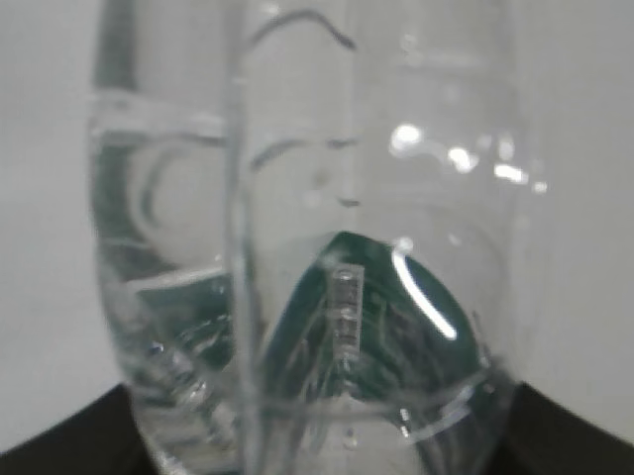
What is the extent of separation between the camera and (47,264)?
24.9cm

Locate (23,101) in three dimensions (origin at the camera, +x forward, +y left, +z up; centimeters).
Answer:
(22.8, 13.8, 5.5)

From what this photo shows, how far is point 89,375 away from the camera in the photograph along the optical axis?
0.288 meters

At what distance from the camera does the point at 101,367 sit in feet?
0.977

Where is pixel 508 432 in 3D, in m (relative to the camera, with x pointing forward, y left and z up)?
(0.067, -0.026, -0.029)

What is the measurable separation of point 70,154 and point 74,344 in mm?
106

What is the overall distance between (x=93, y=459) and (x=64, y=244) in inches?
8.89

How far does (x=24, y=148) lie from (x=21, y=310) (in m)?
0.078

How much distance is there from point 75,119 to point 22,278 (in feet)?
0.283

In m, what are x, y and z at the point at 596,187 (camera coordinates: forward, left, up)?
(0.282, -0.160, 0.019)

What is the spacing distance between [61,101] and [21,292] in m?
0.097

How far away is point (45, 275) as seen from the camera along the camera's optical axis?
0.249 m

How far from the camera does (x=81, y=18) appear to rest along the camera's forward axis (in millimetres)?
259

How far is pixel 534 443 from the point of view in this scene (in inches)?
2.52

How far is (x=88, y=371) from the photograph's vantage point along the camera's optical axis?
287 mm

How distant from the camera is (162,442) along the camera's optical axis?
0.073 metres

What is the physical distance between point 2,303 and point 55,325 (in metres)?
0.037

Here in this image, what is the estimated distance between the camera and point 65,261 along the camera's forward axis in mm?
262
